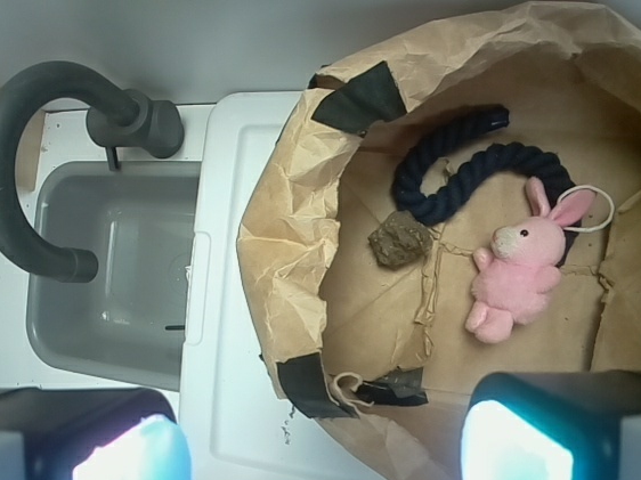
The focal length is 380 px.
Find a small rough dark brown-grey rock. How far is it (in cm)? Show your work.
Location: (399, 240)
Edges: (373, 252), (426, 227)
Span in pixels = √((426 − 373)² + (252 − 227)²) = 59 px
True span ≈ 3.6 cm
Distance = focal length × true span / span in pixels = 380 × 3.6 / 59 = 23.2 cm
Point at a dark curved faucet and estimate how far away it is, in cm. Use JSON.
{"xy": [9, 149], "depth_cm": 18.0}
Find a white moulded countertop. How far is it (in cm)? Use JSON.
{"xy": [227, 399], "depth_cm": 27.0}
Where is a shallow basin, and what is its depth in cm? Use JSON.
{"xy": [130, 274], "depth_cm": 37.2}
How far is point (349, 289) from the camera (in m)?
0.253
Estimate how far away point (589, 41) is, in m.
0.148
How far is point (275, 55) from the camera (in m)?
0.231
